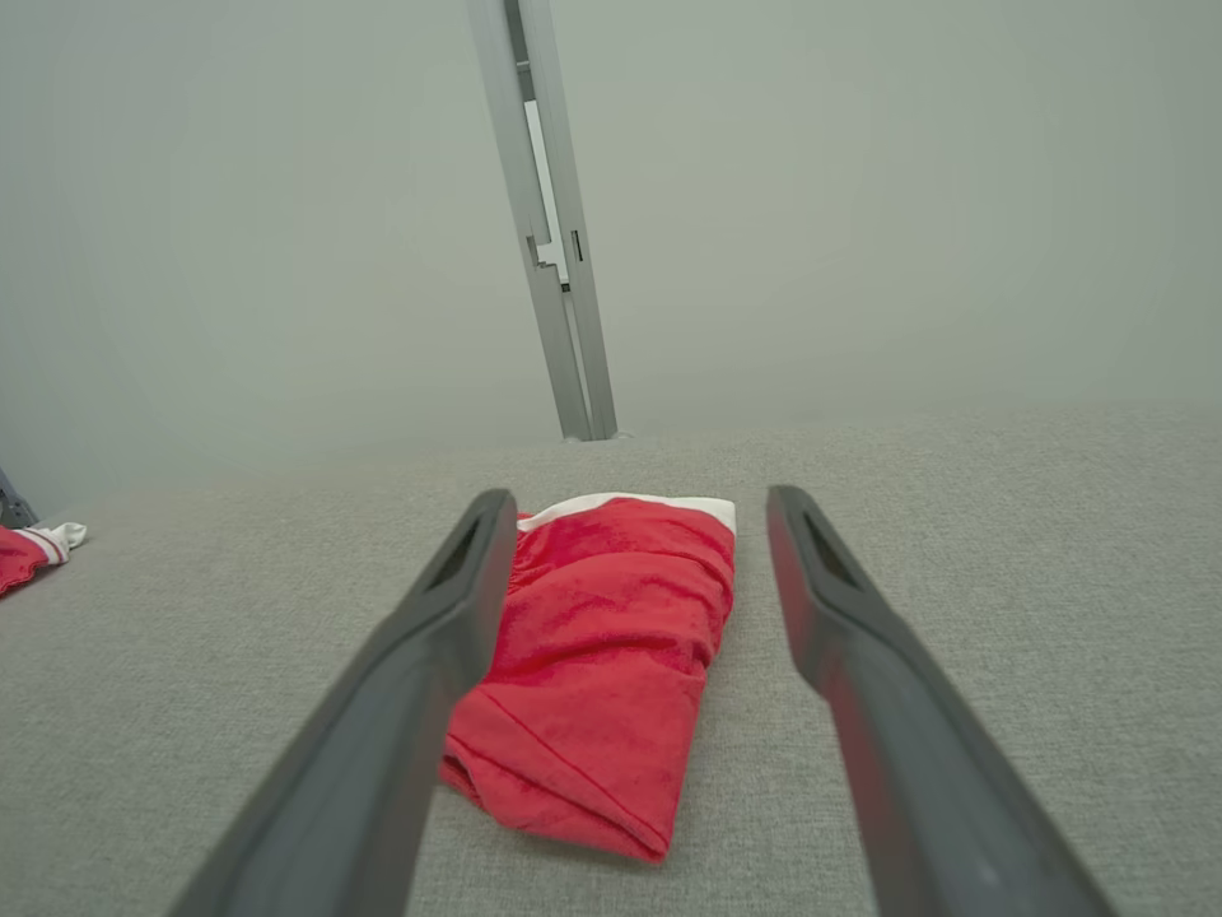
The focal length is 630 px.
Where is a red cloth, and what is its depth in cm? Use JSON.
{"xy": [570, 727], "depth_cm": 21.9}
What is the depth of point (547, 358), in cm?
80.3
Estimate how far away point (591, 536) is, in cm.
29.7
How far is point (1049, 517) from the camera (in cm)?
33.2
